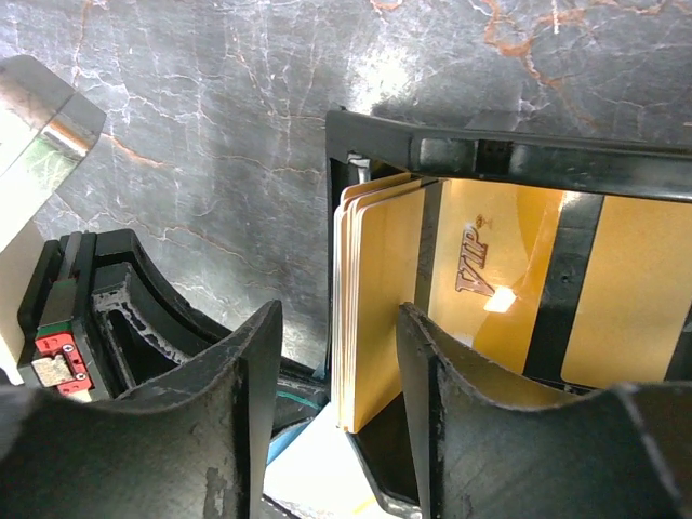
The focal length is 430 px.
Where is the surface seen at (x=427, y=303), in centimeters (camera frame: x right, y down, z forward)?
(3.4, 1.7, 17.2)

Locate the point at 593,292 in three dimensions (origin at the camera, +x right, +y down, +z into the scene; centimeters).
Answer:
(9.3, 1.2, 15.7)

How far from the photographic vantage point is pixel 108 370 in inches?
4.83

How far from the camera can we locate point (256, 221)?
20.7 centimetres

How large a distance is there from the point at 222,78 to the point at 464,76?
103mm

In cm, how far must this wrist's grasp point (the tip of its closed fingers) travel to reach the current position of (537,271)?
7.9

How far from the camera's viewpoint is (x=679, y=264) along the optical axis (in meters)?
0.144

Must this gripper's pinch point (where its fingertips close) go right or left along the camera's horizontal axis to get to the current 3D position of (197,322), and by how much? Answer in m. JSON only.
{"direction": "left", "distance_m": 0.056}

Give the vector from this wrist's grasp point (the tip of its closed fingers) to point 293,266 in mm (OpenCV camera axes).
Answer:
(-23, -15, 60)

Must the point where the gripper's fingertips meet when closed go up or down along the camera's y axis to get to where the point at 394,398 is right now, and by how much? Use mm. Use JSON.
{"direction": "down", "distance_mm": 36}

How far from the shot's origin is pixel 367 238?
0.121 meters

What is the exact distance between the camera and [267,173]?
0.641ft

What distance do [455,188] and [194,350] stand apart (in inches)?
4.38

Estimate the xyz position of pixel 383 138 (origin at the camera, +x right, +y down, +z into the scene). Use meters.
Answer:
(0.010, -0.033, 0.113)

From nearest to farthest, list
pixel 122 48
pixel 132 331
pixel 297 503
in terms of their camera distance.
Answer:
pixel 132 331
pixel 122 48
pixel 297 503

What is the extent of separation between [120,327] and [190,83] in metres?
0.119

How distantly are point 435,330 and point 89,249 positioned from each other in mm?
116

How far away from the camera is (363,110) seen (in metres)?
0.170

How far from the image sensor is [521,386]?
76 millimetres

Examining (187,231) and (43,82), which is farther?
(187,231)

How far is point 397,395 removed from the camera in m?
0.168

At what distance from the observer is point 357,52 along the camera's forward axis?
6.38 inches

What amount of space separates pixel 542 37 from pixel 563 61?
1.1cm

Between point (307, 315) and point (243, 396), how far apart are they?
12.8 centimetres

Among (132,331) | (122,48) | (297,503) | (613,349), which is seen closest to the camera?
(132,331)

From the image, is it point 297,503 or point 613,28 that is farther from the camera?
point 297,503

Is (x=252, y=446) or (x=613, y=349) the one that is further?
(x=613, y=349)
